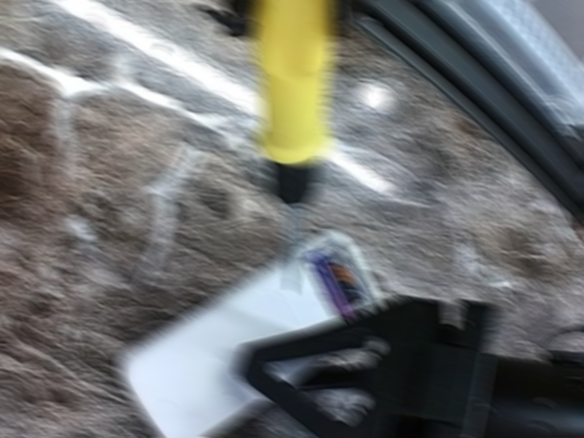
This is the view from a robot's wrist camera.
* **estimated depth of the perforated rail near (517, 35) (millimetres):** 312
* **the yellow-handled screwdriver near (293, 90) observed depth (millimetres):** 106
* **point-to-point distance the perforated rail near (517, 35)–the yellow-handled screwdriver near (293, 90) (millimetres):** 289
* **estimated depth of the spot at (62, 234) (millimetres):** 198
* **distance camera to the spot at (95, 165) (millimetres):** 203
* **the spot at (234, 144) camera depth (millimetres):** 230
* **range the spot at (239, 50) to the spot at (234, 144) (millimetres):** 49
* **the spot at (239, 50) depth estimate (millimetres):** 229
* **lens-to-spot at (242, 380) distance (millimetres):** 197
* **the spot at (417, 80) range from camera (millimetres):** 276
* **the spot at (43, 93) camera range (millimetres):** 191
